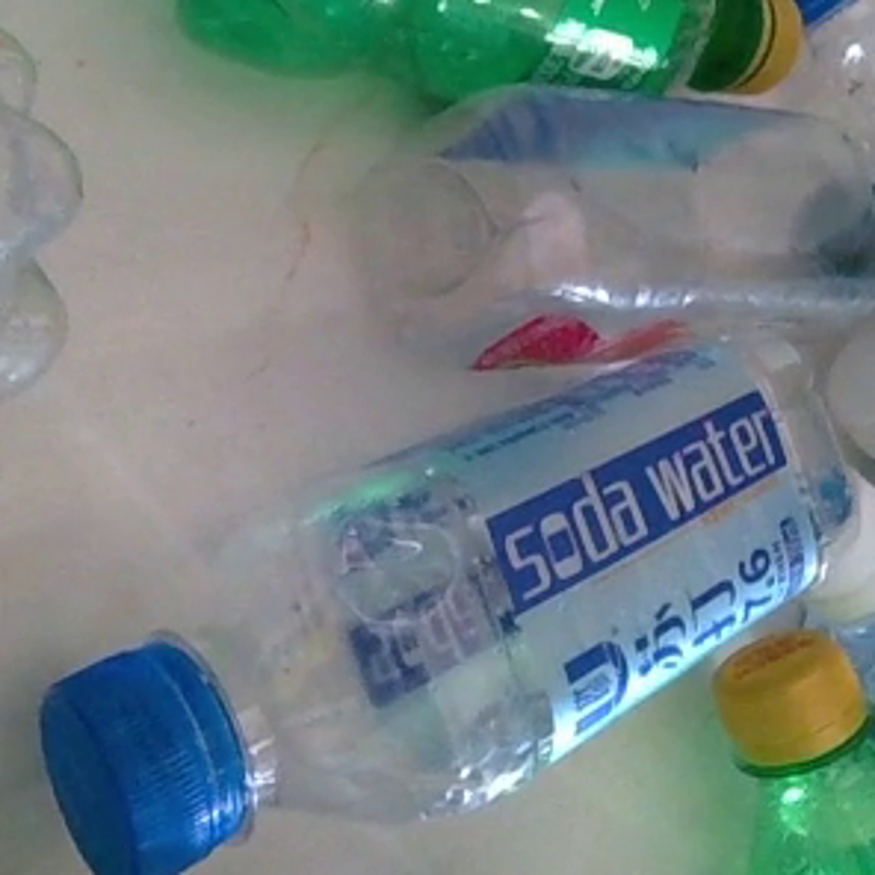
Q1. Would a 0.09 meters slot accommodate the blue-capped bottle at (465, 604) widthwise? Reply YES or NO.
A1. YES

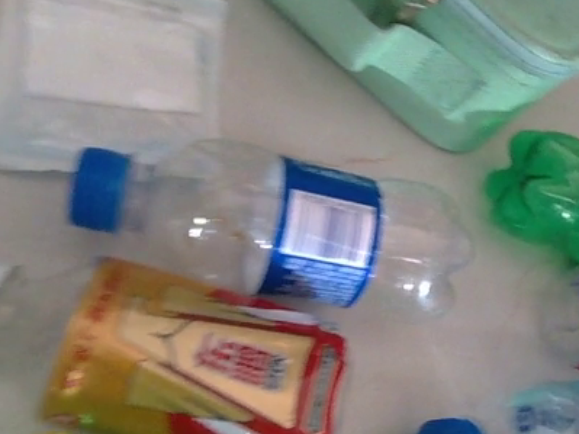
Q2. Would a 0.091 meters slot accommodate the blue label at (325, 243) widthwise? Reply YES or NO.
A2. YES

